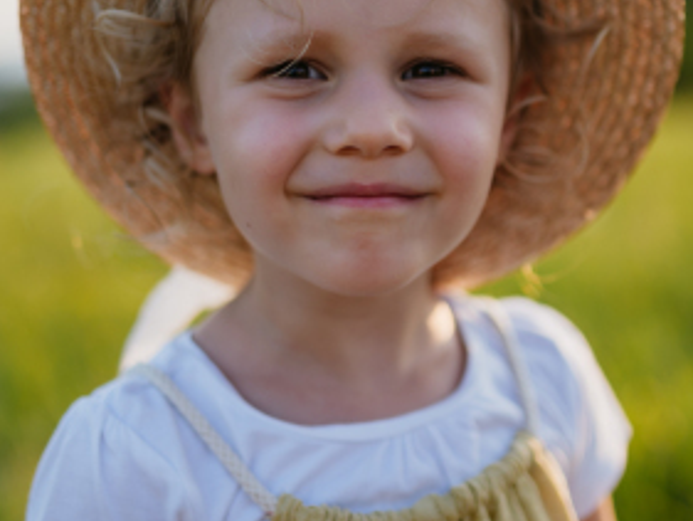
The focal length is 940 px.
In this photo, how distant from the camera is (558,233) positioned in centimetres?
182

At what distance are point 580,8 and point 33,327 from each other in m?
2.89

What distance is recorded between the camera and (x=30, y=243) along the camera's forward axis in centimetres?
499

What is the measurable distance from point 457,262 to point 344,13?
68 cm

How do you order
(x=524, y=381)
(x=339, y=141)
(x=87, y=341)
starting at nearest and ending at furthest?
(x=339, y=141) → (x=524, y=381) → (x=87, y=341)

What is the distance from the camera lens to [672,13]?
5.25ft

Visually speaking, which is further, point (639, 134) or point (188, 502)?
point (639, 134)

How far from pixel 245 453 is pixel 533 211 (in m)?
0.74

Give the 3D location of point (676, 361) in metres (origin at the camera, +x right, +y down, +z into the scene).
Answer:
(1.18, 0.36, 3.34)

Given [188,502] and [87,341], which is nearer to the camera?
[188,502]

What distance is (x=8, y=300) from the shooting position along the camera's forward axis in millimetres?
4123

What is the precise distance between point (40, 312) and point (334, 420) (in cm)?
281

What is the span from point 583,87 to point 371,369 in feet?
2.12

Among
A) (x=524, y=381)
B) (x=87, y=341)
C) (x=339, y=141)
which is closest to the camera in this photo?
(x=339, y=141)

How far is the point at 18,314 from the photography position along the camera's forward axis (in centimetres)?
397

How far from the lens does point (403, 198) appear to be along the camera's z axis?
4.33ft

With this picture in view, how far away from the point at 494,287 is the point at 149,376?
334 centimetres

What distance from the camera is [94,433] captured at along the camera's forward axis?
1.35m

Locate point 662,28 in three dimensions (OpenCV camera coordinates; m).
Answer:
(0.56, -0.41, 1.61)

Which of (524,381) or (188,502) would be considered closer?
(188,502)

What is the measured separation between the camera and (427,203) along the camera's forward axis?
134 cm

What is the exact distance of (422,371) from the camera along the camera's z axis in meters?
1.57

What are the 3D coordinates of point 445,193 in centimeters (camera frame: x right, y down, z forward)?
(14, -10, 134)
